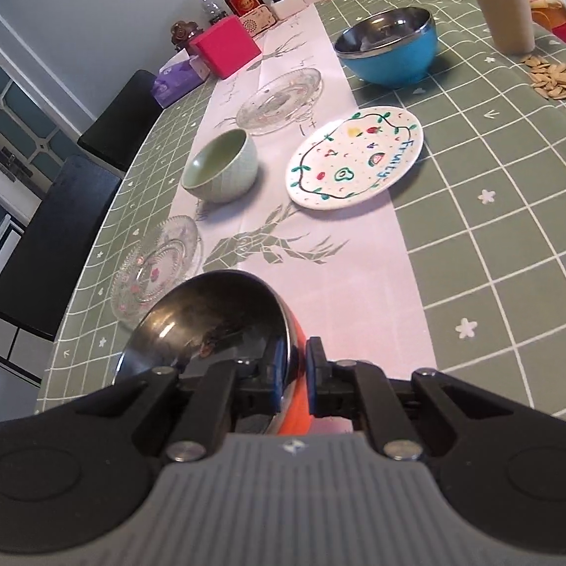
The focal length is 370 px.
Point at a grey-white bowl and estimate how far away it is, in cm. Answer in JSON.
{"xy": [217, 183], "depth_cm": 37.9}
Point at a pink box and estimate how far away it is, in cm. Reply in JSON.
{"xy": [225, 47], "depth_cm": 74.3}
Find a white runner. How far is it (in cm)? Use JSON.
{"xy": [357, 299], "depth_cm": 25.9}
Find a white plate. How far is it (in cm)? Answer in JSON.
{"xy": [354, 156], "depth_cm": 34.7}
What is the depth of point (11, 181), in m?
1.594
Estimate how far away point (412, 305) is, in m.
0.233
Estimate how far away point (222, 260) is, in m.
0.367
